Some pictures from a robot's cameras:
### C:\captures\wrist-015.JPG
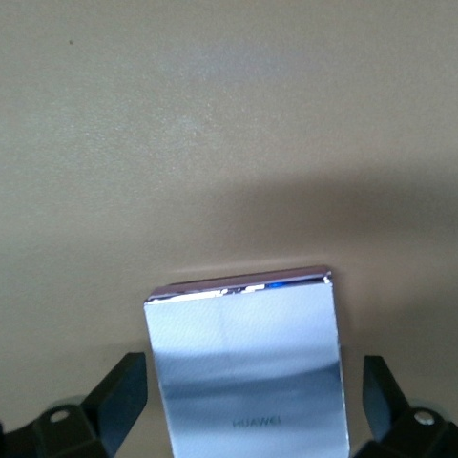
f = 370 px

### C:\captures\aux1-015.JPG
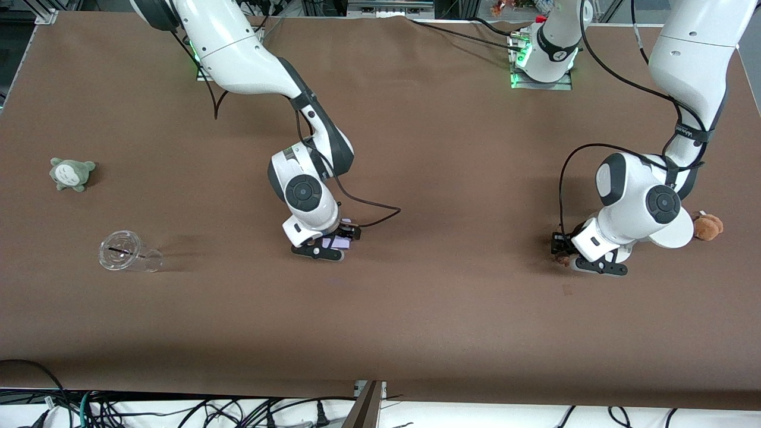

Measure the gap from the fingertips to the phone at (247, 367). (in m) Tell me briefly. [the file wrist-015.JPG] From the end effector fingertips to the phone at (247, 367) it is 0.02 m.
